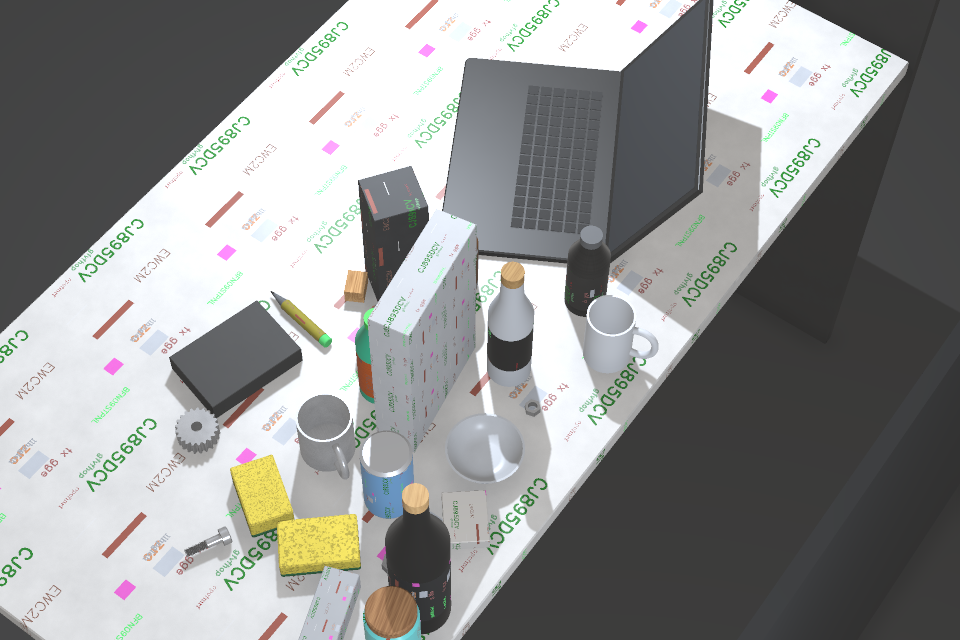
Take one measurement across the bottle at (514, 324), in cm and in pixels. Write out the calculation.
True size ≈ 5.8 cm
Edge pixels: (488, 323), (533, 325)
Apparent size = sqrt((533 - 488)^2 + (325 - 323)^2) = 45 px
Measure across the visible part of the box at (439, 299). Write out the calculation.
True size ≈ 26.6 cm
Edge pixels: (375, 412), (475, 238)
Apparent size = sqrt((475 - 375)^2 + (412 - 238)^2) = 201 px
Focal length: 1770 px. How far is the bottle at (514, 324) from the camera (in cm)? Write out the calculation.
Distance from the camera = focal length * true size / apparent size = 1770 * 5.8 / 45 = 228.1 cm
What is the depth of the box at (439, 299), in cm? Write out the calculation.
Distance from the camera = focal length * true size / apparent size = 1770 * 26.6 / 201 = 234.2 cm
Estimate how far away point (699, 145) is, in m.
2.366
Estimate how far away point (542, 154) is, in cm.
258.9
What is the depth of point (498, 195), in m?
2.549
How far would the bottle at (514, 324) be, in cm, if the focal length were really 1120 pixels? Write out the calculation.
Distance from the camera = focal length * true size / apparent size = 1120 * 5.8 / 45 = 144.4 cm
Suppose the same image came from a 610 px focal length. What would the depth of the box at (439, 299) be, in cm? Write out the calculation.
Distance from the camera = focal length * true size / apparent size = 610 * 26.6 / 201 = 80.7 cm
